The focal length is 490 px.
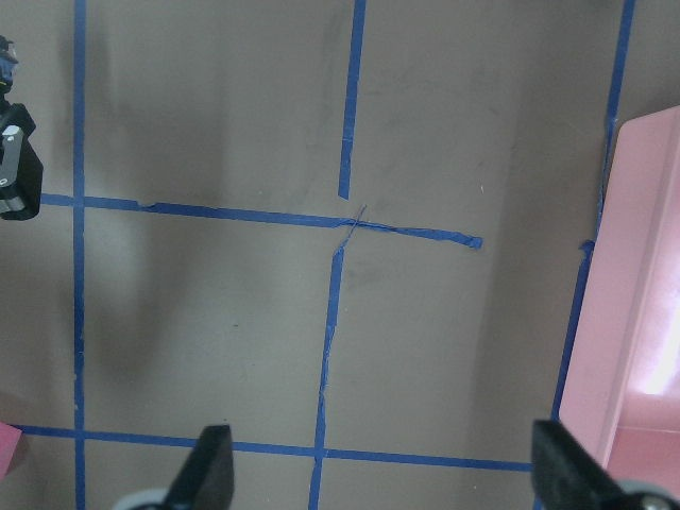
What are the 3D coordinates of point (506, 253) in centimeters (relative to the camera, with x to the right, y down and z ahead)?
(15.7, -0.3, 46.9)

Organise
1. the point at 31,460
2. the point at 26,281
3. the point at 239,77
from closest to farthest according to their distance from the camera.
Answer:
the point at 239,77 → the point at 26,281 → the point at 31,460

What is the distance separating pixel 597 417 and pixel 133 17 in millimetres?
526

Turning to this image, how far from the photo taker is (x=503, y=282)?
0.47m

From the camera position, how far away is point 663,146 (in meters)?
0.38

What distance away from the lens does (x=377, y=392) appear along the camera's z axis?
49.4cm

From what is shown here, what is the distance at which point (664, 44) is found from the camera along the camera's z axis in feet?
1.43

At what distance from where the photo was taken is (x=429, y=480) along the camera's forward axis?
51.3cm

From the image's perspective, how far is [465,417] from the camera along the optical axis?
50.1 cm

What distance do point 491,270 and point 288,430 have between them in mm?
258

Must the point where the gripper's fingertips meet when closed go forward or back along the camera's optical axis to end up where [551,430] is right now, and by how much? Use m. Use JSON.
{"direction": "back", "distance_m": 0.024}

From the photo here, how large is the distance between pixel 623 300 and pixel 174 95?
421 mm

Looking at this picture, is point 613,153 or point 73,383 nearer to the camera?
point 613,153

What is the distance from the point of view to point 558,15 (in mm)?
430

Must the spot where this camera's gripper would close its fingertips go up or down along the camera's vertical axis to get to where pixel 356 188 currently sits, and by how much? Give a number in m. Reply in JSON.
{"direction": "up", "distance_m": 0.121}

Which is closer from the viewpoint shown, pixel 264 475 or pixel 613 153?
pixel 613 153

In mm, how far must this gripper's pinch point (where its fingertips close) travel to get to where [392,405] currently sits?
351

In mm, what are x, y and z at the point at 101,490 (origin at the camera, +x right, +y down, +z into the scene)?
(-249, 243, 510)

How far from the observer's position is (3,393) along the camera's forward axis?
19.26 inches

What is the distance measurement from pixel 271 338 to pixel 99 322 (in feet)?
0.55

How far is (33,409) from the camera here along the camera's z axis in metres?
0.49

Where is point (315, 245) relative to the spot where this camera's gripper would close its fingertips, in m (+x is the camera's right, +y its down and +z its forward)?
(-0.037, -0.068, 0.305)

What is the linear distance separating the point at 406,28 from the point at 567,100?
6.27 inches

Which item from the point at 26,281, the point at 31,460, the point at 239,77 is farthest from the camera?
the point at 31,460

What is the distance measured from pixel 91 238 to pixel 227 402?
0.20 meters

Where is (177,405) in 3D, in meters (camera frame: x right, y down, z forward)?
(-0.164, 0.149, 0.494)

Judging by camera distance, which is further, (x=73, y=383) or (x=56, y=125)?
(x=73, y=383)
